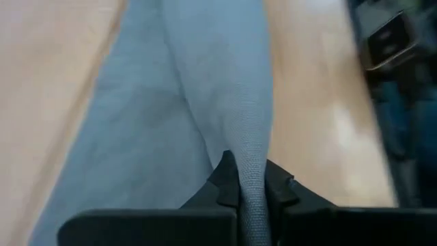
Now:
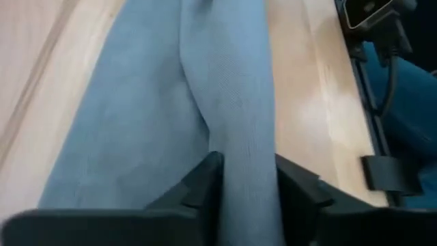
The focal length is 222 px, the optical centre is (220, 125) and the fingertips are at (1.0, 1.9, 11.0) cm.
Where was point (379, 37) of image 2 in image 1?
[401, 81]
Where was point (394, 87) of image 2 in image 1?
[417, 131]
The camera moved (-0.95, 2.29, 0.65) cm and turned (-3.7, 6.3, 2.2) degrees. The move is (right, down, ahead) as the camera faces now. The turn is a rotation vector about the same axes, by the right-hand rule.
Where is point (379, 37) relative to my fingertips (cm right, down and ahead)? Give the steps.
Match in image 1: (401, 81)
Lens distortion: small
Without the rotation = (401, 81) rotated by (3.7, -6.3, -2.2) degrees = (364, 64)
Disparity in y = 64 - 37 = 27 px
Pixels from centre = 64 - 125 = -61 px
Depth = (focal length * move down - pixels from centre * move ahead) / disparity = (222 * 2.29 - (-61) * 0.65) / 27 = (508.38 - (-39.65)) / 27 = 548.03 / 27 = 20.3 cm
Right of the camera: about 14.8 cm
Down from the camera: about -8.1 cm
From the fingertips = (right, down, depth) - fingertips = (14.8, -8.1, 20.3) - (1.0, 1.9, 11.0) = (13.8, -10.0, 9.3) cm
Between the fingers? no
